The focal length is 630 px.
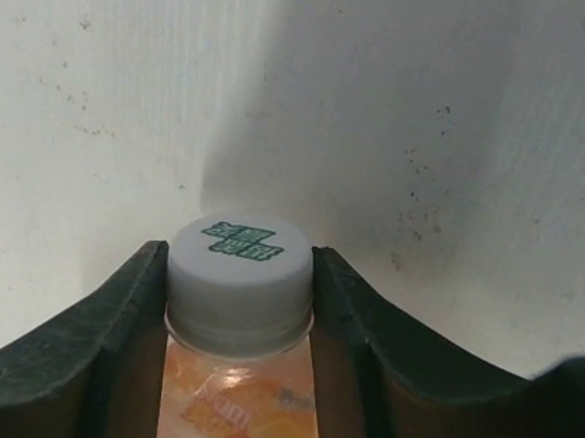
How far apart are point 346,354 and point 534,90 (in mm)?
62

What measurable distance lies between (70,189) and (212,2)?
0.077m

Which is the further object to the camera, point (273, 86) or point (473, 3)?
point (273, 86)

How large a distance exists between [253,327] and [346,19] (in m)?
0.063

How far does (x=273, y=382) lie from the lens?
13.3 centimetres

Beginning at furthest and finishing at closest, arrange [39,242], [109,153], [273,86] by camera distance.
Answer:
[39,242] → [109,153] → [273,86]

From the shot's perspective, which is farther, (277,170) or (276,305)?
(277,170)

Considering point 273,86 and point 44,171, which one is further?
point 44,171

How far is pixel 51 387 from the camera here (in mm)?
64

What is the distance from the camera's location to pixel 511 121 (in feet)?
0.400

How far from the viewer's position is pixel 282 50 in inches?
5.19

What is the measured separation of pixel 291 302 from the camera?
122mm

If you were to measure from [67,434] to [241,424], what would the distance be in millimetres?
77

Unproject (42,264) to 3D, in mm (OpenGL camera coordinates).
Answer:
(-81, -15, -201)

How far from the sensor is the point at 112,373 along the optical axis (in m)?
0.083

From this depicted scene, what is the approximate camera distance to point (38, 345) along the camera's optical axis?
8.4 centimetres

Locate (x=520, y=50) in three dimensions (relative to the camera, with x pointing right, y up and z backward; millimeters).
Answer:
(41, 31, -115)

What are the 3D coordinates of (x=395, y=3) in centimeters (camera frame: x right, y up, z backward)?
(1.9, 4.1, -11.8)

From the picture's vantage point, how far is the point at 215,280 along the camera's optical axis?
0.386ft

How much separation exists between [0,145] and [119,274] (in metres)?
0.088

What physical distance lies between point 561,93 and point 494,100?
0.012m

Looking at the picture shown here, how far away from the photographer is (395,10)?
11.9 centimetres

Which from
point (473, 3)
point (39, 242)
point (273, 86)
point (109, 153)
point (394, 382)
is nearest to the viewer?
point (394, 382)
